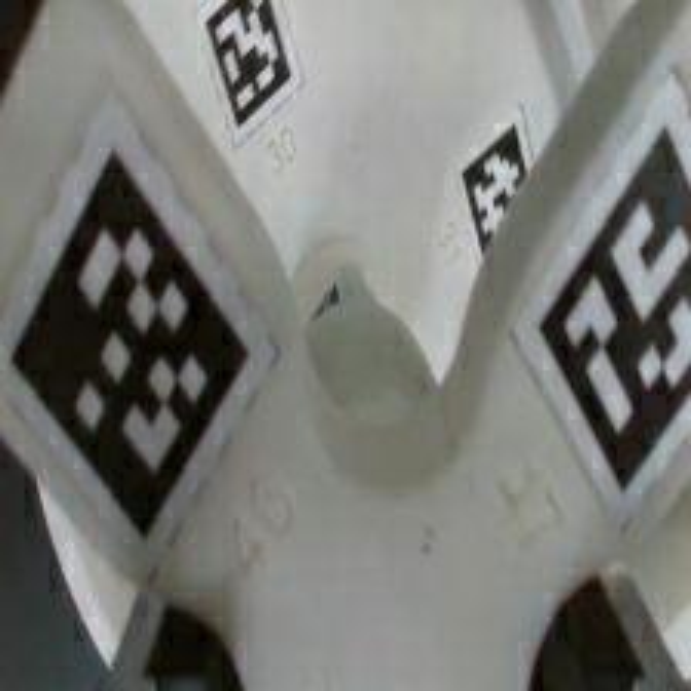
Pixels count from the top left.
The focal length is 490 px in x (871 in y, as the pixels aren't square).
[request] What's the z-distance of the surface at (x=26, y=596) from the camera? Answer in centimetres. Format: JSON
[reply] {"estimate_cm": 18.2}
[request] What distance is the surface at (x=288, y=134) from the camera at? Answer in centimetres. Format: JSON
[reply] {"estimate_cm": 13.3}
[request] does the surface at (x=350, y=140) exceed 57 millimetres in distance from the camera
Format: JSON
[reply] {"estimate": true}
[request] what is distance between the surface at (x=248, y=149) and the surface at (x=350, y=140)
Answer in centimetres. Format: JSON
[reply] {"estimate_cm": 2.8}
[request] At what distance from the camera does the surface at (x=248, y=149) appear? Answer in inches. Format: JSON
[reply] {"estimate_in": 5.2}
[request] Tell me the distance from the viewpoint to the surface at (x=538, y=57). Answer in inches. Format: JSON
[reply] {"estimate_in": 5.3}
